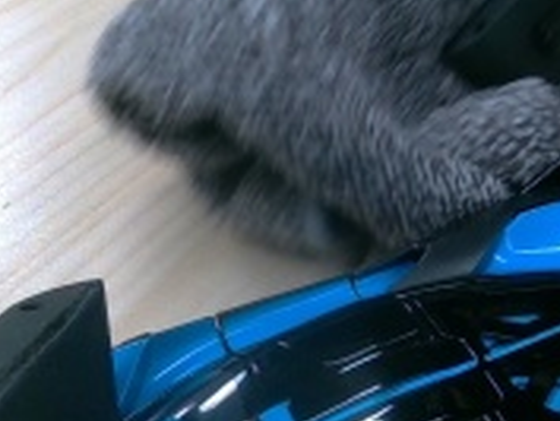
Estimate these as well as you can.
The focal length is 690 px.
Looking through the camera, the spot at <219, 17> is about 13cm away.
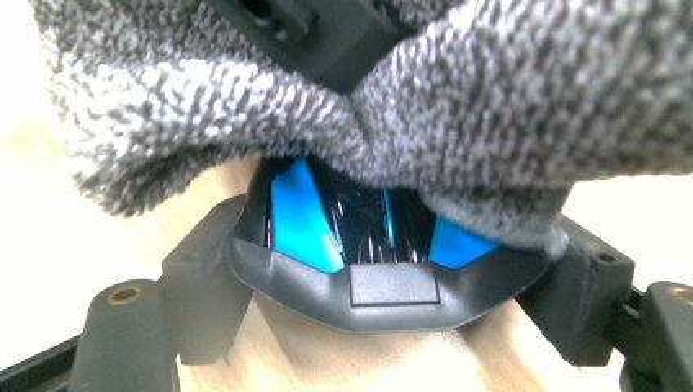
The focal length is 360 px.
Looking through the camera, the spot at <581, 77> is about 4cm away.
